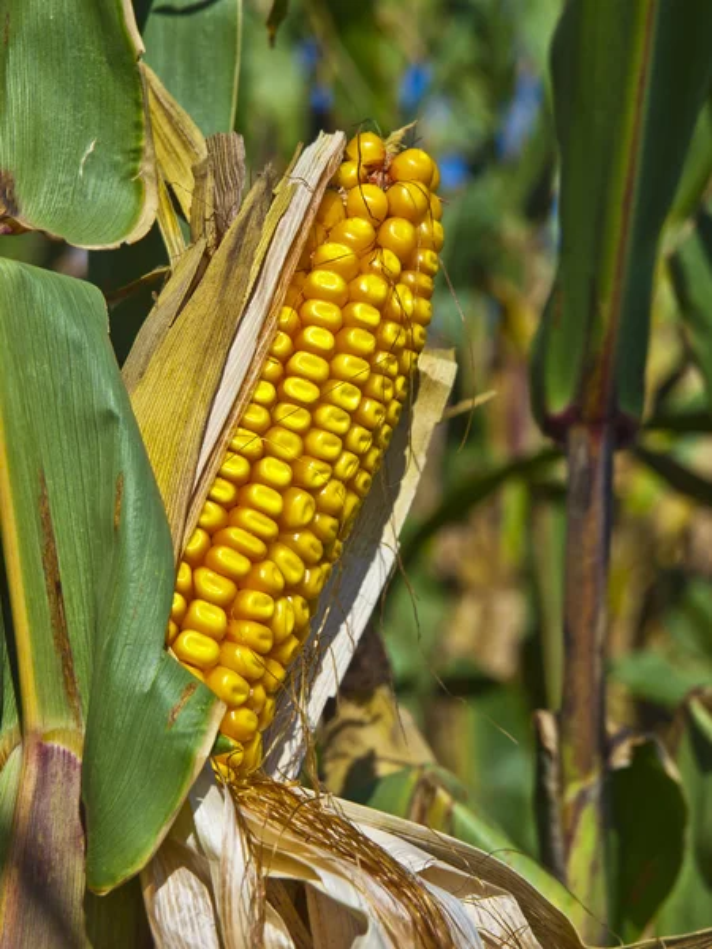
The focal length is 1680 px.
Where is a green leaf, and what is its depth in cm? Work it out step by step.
Pixel: (644, 834)
Edge pixels: (638, 937), (649, 741)
Size in the image = sqrt((649 - 638)^2 + (937 - 741)^2) = 196 px
Physical size ≈ 7.6 cm
Distance = focal length * physical size / size in the image = 1680 * 7.6 / 196 = 65.1 cm
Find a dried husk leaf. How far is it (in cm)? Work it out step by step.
Pixel: (358, 571)
Edge pixels: (276, 774), (450, 353)
Size in the image = sqrt((450 - 276)^2 + (774 - 353)^2) = 456 px
Physical size ≈ 14.1 cm
Distance = focal length * physical size / size in the image = 1680 * 14.1 / 456 = 51.9 cm
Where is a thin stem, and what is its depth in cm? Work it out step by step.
Pixel: (584, 668)
Edge pixels: (584, 426), (589, 938)
Size in the image = sqrt((589 - 584)^2 + (938 - 426)^2) = 512 px
Physical size ≈ 18.8 cm
Distance = focal length * physical size / size in the image = 1680 * 18.8 / 512 = 61.7 cm
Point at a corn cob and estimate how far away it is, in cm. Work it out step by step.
Pixel: (310, 437)
Edge pixels: (230, 764), (405, 152)
Size in the image = sqrt((405 - 230)^2 + (764 - 152)^2) = 637 px
Physical size ≈ 17.9 cm
Distance = focal length * physical size / size in the image = 1680 * 17.9 / 637 = 47.2 cm
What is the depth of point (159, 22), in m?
0.575
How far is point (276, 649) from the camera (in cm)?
46.6
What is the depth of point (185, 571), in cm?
45.6
